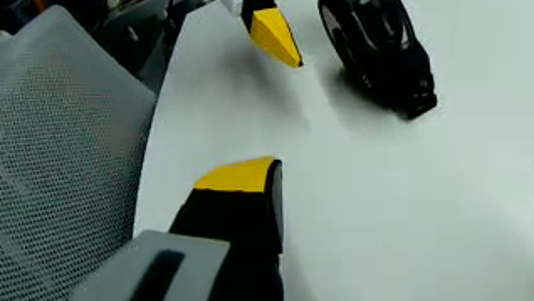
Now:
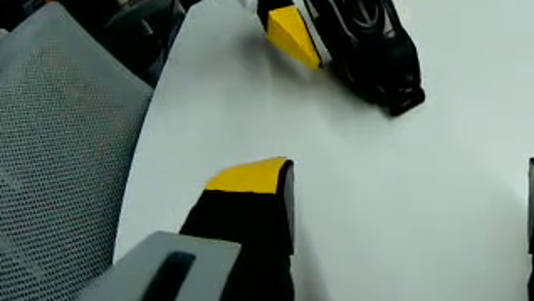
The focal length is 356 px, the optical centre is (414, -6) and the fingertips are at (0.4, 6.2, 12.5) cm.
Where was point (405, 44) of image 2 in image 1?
[418, 53]
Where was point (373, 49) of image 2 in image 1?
[389, 58]
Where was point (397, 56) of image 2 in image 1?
[411, 64]
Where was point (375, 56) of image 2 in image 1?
[390, 64]
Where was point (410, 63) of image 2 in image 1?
[423, 70]
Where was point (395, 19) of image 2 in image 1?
[410, 30]
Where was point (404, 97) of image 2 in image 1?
[419, 102]
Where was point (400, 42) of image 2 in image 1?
[414, 52]
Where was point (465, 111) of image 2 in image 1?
[473, 116]
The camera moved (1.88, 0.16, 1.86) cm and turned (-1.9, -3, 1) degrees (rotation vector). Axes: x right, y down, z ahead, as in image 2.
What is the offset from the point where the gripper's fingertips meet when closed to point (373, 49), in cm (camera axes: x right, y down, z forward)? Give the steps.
Same point in image 1: (389, 58)
Lens distortion: small
With the camera's turn undone = (389, 58) rotated by (1.9, 3, -1) degrees = (409, 46)
Shift in x = 409 − 373 = 36 px
Pixels from centre = 409 − 414 = -5 px
Depth = (focal length × move right − pixels from centre × move ahead) / shift = (356 × 1.88 − (-5) × 1.86) / 36 = (669.28 − (-9.3)) / 36 = 678.58 / 36 = 18.8 cm
Right of the camera = (x − centre x) × depth / focal length = (373 − 414) × 18.8 / 356 = -2.2 cm
Down from the camera = (y − centre y) × depth / focal length = (49 − (-6)) × 18.8 / 356 = 2.9 cm
From the fingertips = (right, down, depth) − fingertips = (-2.2, 2.9, 18.8) − (0.4, 6.2, 12.5) = (-2.6, -3.3, 6.3) cm
Would the fingertips close on that exact spot? no
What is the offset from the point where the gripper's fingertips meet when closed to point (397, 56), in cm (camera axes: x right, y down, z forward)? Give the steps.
Same point in image 1: (411, 64)
Lens distortion: small
With the camera's turn undone = (411, 64) rotated by (1.9, 3, -1) degrees = (431, 52)
Shift in x = 431 − 397 = 34 px
Pixels from centre = 431 − 414 = 17 px
Depth = (focal length × move right − pixels from centre × move ahead) / shift = (356 × 1.88 − 17 × 1.86) / 34 = (669.28 − 31.62) / 34 = 637.66 / 34 = 18.8 cm
Right of the camera = (x − centre x) × depth / focal length = (397 − 414) × 18.8 / 356 = -0.9 cm
Down from the camera = (y − centre y) × depth / focal length = (56 − (-6)) × 18.8 / 356 = 3.3 cm
From the fingertips = (right, down, depth) − fingertips = (-0.9, 3.3, 18.8) − (0.4, 6.2, 12.5) = (-1.3, -2.9, 6.3) cm
Would the fingertips close on that exact spot? no
